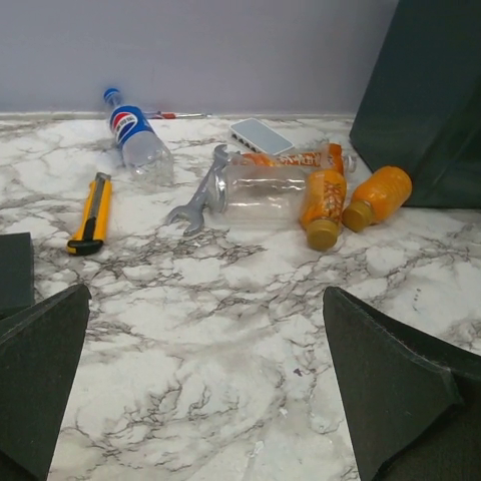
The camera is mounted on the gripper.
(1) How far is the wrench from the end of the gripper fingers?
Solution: 387mm
